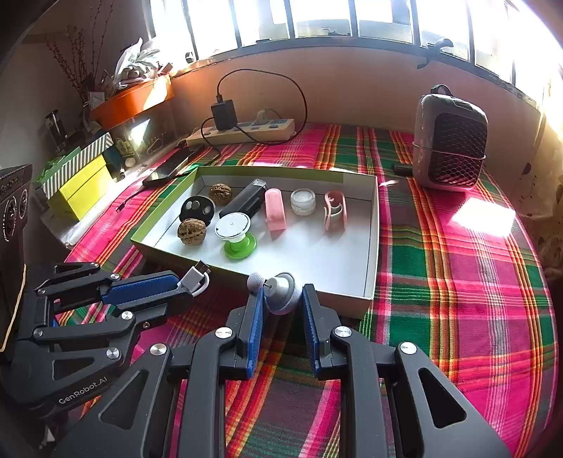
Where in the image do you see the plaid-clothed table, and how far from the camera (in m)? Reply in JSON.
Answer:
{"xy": [457, 282], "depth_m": 0.150}

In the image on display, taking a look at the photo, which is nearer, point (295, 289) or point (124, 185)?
point (295, 289)

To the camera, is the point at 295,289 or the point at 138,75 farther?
the point at 138,75

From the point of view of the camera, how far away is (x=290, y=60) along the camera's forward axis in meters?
0.369

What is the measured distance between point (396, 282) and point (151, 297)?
18.6 cm

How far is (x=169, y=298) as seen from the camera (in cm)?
11.8

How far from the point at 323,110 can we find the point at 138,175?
0.464m

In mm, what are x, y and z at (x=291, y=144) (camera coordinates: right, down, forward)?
(22, -173, 383)

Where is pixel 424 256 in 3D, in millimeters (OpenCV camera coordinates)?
(142, 20, 178)

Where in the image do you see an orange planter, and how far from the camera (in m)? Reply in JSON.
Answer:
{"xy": [133, 98], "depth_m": 0.358}

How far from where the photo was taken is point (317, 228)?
0.716 feet

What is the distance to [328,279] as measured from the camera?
0.581 feet

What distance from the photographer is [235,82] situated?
1.459ft

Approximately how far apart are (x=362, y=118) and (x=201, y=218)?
419 mm

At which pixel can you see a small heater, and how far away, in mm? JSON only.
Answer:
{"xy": [450, 139], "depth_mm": 182}

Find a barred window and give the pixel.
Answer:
[316, 17]

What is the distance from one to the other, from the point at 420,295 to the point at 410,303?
13mm

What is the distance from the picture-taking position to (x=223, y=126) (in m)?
0.434

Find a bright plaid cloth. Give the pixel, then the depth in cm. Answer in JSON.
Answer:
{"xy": [439, 299], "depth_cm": 14.2}

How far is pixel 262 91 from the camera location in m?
0.447

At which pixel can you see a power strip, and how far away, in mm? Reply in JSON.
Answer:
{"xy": [246, 128], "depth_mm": 421}

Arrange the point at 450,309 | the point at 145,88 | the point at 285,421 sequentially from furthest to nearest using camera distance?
the point at 145,88 → the point at 450,309 → the point at 285,421

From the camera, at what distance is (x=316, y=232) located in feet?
0.707
